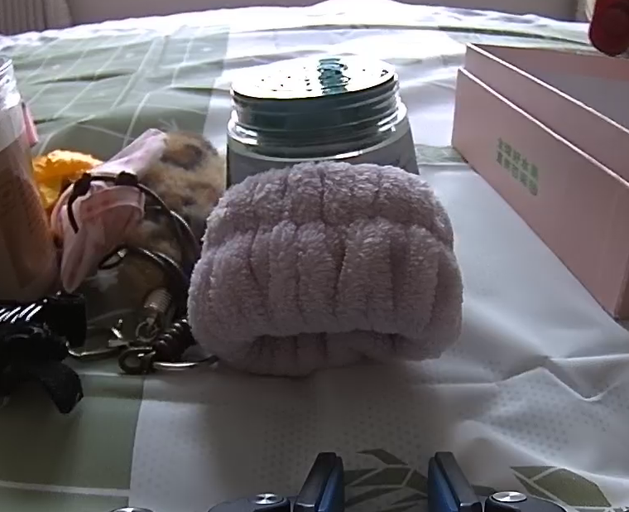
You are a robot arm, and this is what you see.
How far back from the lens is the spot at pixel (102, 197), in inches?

About 9.1 inches

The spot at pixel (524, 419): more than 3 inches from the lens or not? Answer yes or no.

Yes

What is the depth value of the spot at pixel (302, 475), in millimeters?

About 158 millimeters

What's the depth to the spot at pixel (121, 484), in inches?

About 6.1 inches

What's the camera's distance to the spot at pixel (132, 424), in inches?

About 6.9 inches

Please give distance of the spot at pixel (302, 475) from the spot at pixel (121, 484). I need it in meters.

About 0.050 meters

